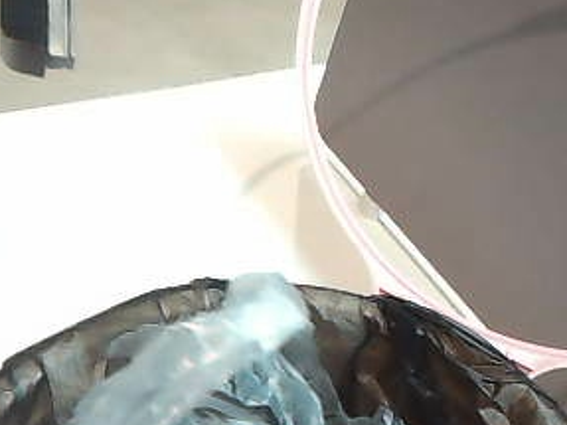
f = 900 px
Work out how far pixel (147, 30) is from the camera's viewpoint. Answer: About 234.9 centimeters.
Who's farther from the camera here, pixel (192, 273) or pixel (89, 406)? Answer: Probably pixel (192, 273).
From where this photo was taken, how far away is pixel (368, 198)? Answer: It's roughly 79.6 centimeters from the lens.
the depth at pixel (247, 394)? Answer: It's 27.9 centimeters away.
What's the depth of pixel (123, 370) in this frame? Answer: Estimated at 21.9 centimeters.
Would pixel (267, 46) be more than 100 centimeters from the camera in this shot? (yes/no) Answer: yes
